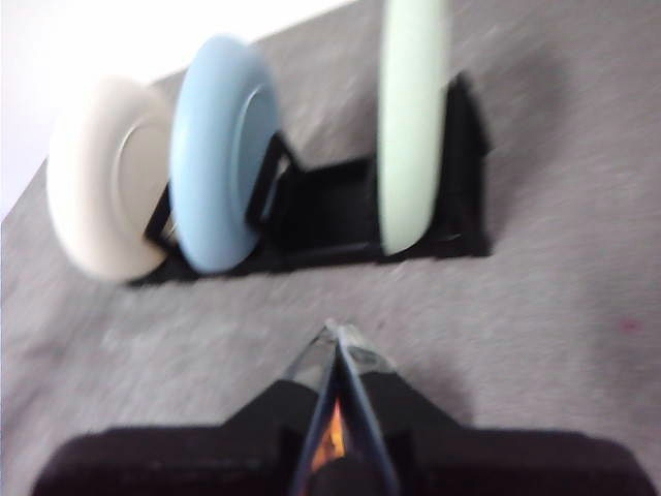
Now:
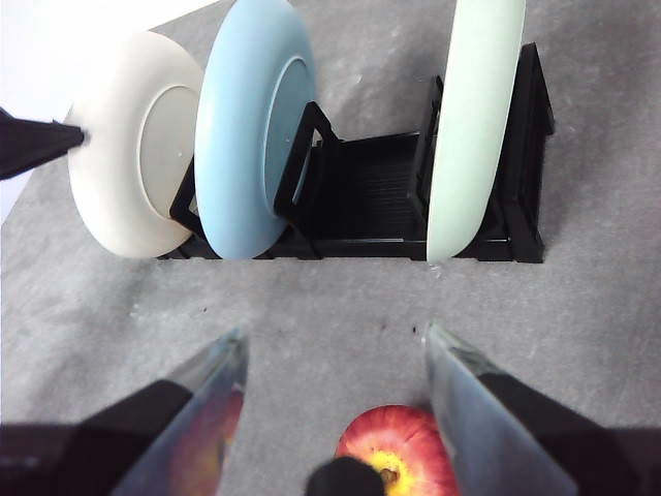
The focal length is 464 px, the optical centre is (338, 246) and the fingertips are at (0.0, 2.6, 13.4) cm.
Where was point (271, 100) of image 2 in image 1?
[239, 122]
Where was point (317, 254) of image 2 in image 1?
[287, 266]
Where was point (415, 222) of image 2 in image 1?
[376, 229]
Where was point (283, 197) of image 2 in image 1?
[253, 213]
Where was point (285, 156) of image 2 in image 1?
[254, 177]
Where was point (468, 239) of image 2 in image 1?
[420, 231]
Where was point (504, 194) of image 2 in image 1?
[450, 193]
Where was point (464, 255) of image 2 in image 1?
[422, 254]
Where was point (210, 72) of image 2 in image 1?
[182, 99]
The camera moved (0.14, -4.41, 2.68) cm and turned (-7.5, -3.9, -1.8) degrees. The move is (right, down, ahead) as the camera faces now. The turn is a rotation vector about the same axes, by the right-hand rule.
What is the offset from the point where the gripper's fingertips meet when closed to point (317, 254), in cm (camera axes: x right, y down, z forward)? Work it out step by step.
Same point in image 1: (287, 266)
Lens distortion: small
Corrected for the turn = (287, 266) rotated by (7.5, 3.9, 1.8) degrees = (319, 204)
Parallax in y = 204 − 254 = -50 px
Pixels from centre = 204 − 246 = -42 px
Depth = (focal length × move down − pixels from centre × move ahead) ÷ parallax = (464 × (-4.41) − (-42) × 2.68) ÷ (-50) = (-2046.24 − (-112.56)) ÷ (-50) = -1933.68 ÷ (-50) = 38.7 cm
Right of the camera = (x − centre x) × depth ÷ focal length = (317 − 338) × 38.7 ÷ 464 = -1.8 cm
Down from the camera = (y − centre y) × depth ÷ focal length = (254 − 246) × 38.7 ÷ 464 = 0.7 cm
Offset = (right, down, depth) − fingertips = (-1.8, 0.7, 38.7) − (0.0, 2.6, 13.4) = (-1.8, -1.9, 25.3) cm
Would closing now pinch that exact spot? no
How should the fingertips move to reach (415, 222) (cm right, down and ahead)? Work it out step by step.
Same point in image 1: (376, 229)
Lens distortion: small
Corrected for the turn = (376, 229) rotated by (7.5, 3.9, 1.8) degrees = (410, 169)
Parallax in y = 169 − 222 = -53 px
Pixels from centre = 169 − 246 = -77 px
Depth = (focal length × move down − pixels from centre × move ahead) ÷ parallax = (464 × (-4.41) − (-77) × 2.68) ÷ (-53) = (-2046.24 − (-206.36)) ÷ (-53) = -1839.88 ÷ (-53) = 34.7 cm
Right of the camera = (x − centre x) × depth ÷ focal length = (415 − 338) × 34.7 ÷ 464 = 5.8 cm
Down from the camera = (y − centre y) × depth ÷ focal length = (222 − 246) × 34.7 ÷ 464 = -1.8 cm
Offset = (right, down, depth) − fingertips = (5.8, -1.8, 34.7) − (0.0, 2.6, 13.4) = (5.8, -4.4, 21.3) cm
Would closing now pinch that exact spot? no
